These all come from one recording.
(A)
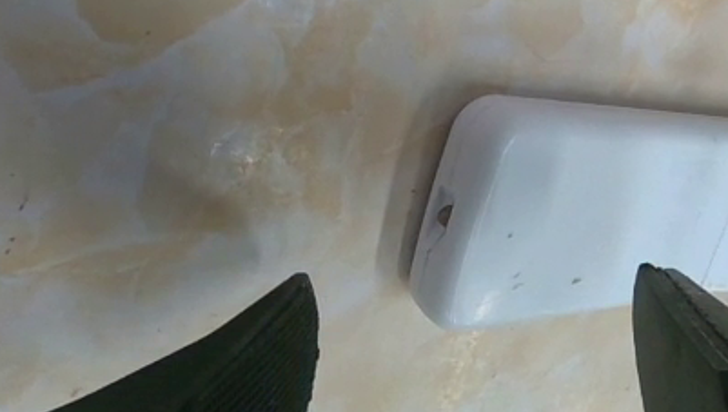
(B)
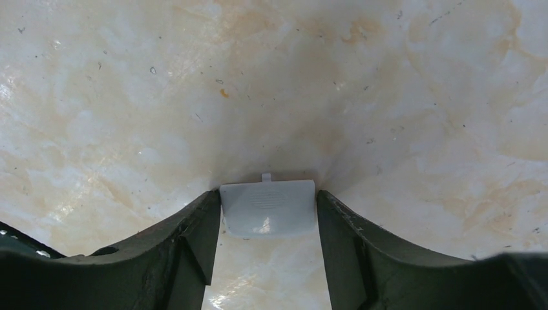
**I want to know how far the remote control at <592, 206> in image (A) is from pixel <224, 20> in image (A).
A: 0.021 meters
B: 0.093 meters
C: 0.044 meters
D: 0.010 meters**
B

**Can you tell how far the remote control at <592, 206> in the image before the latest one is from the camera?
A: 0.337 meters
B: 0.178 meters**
B

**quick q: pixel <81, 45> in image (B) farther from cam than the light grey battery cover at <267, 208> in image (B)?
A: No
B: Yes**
A

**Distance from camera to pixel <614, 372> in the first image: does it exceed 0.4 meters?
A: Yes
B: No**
B

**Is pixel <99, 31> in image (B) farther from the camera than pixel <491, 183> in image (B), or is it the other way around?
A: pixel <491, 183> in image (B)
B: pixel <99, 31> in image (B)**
A

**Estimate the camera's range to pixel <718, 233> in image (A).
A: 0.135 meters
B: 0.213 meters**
B

